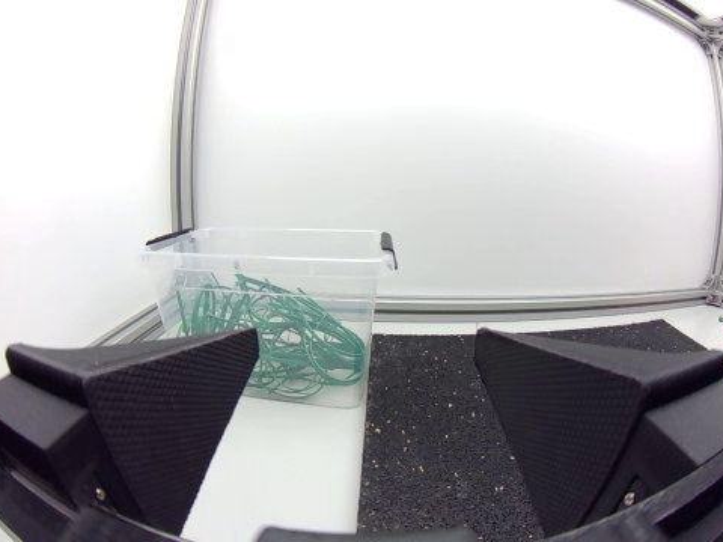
(1) What depth does the camera see point <458, 47> at?
1. 521mm
2. 1064mm
3. 2173mm
Solution: 1. 521mm
(2) How far is point <300, 164> from me, looking through this camera?
1. 597mm
2. 2376mm
3. 1191mm
Solution: 1. 597mm
(3) Give the 3D distance separating the bin near <274, 235> and point <223, 44>.
1. 188mm
2. 123mm
3. 287mm
4. 438mm
Solution: 4. 438mm
